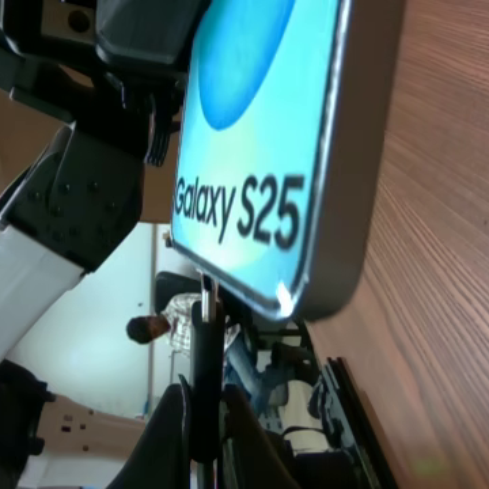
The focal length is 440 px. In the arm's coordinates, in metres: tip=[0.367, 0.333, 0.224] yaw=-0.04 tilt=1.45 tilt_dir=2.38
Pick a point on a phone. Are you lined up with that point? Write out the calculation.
Phone: at (294, 56)
Where the gripper would land, going straight down: right of the image
Error right in the image ≈ 0.056 m, after correcting for the viewing angle (in raw pixels, the point is left of the landing spot)
Error up in the image ≈ 0.044 m
Image right, in the arm's axes = (cos(yaw), sin(yaw)) = (cos(-0.04), sin(-0.04)) = (0.999, -0.040)
Image up, in the arm's axes = (-sin(yaw), cos(yaw)) = (0.040, 0.999)
Move = error right × image right + error up × image up = 0.056 × (0.999, -0.040) + 0.044 × (0.040, 0.999) = (0.058, 0.042) m
Goal = tip + move = (0.367, 0.333) + (0.058, 0.042) = (0.425, 0.375) m
Distance to move = √(0.058² + 0.042²) = 0.072 m
Lined up (within 0.02 m)? 0.072 ≥ 0.02, so no
